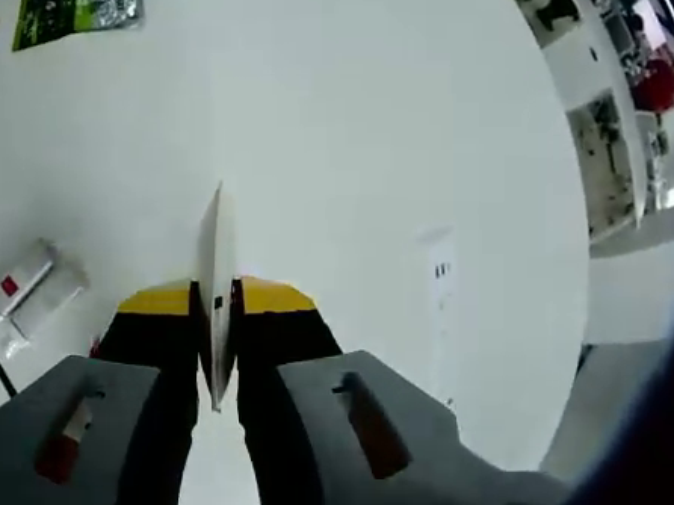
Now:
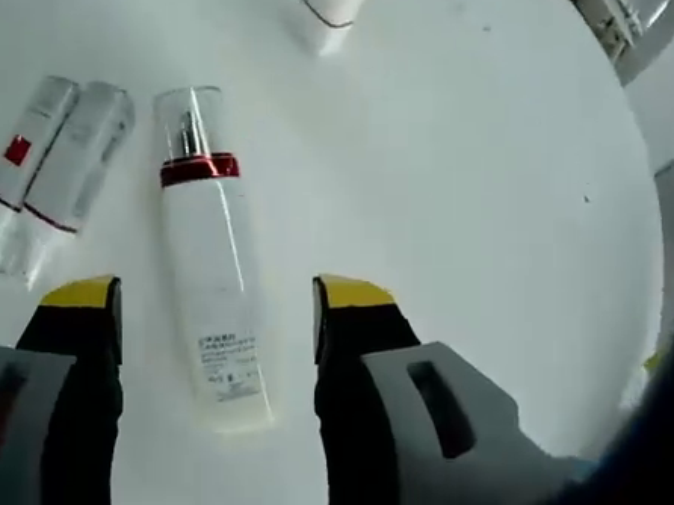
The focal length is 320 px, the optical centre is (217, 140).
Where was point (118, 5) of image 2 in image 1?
[105, 161]
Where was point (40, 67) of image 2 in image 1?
[33, 196]
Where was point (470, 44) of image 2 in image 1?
[407, 284]
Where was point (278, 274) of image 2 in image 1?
hidden
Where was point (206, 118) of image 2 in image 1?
hidden
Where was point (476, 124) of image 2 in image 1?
hidden
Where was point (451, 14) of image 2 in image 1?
[411, 248]
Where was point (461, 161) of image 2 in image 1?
hidden
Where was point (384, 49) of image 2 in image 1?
[307, 284]
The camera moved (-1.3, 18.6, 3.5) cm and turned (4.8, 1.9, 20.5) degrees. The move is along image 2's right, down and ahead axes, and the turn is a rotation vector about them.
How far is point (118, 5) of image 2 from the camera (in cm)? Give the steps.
Match in image 1: (105, 161)
Lens distortion: too large to triangulate
Depth by eye ~ 23.3 cm
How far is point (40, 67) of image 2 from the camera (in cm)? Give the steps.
Match in image 1: (33, 196)
Lens distortion: too large to triangulate
Depth by eye ~ 21.0 cm
